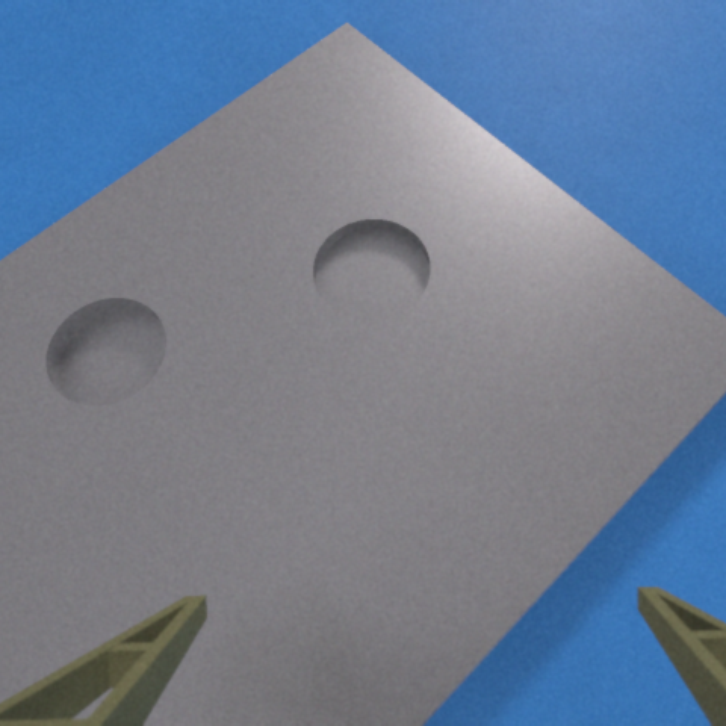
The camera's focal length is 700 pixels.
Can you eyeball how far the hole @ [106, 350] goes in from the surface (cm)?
0.8 cm.
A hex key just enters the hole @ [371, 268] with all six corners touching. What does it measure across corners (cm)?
3.5 cm.
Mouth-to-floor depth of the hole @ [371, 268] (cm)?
0.5 cm.
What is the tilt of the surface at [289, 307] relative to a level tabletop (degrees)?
0°.
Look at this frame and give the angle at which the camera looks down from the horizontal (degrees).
66°.
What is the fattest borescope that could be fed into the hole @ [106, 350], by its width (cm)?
3.3 cm.
